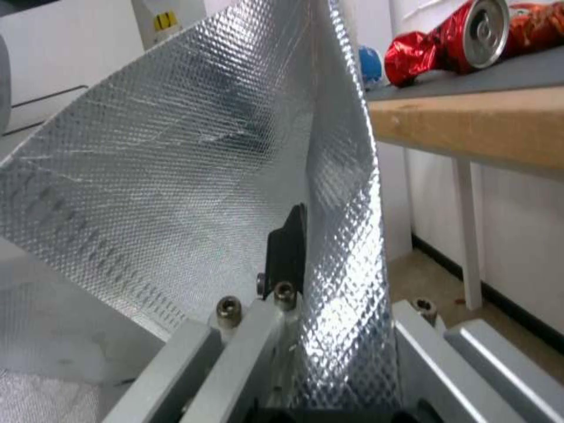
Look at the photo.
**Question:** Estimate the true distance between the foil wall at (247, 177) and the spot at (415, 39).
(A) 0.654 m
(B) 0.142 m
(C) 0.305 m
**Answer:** C

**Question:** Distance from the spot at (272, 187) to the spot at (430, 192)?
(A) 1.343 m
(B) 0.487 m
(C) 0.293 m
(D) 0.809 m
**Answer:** A

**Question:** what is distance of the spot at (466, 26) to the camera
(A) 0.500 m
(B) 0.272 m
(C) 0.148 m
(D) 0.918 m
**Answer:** B

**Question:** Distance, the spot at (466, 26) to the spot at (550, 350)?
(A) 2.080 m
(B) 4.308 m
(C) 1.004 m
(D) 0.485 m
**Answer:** C

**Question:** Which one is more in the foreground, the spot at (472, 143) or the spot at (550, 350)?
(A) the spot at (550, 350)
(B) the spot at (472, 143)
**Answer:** B

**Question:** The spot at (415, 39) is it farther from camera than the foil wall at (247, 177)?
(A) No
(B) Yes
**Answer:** B

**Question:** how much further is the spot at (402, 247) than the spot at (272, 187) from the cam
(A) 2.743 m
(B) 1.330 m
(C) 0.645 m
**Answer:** B

